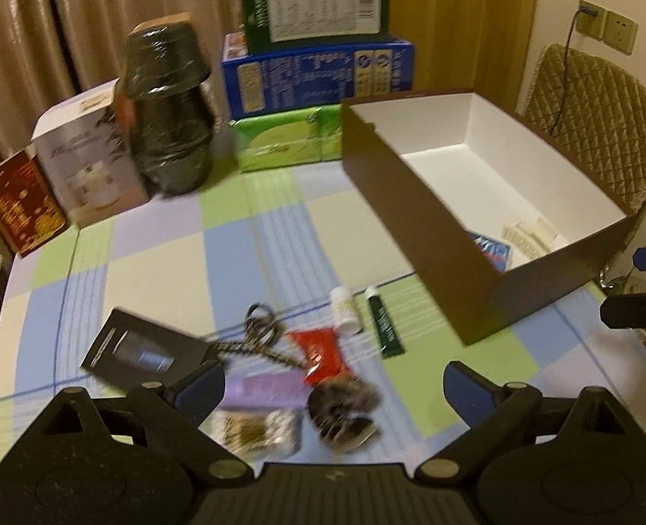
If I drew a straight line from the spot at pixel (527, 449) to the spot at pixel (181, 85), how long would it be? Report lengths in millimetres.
~483 mm
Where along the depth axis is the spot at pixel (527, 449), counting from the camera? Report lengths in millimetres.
~57 mm
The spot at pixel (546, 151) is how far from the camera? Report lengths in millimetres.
~414 mm
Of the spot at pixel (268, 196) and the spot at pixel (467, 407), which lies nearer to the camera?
the spot at pixel (467, 407)
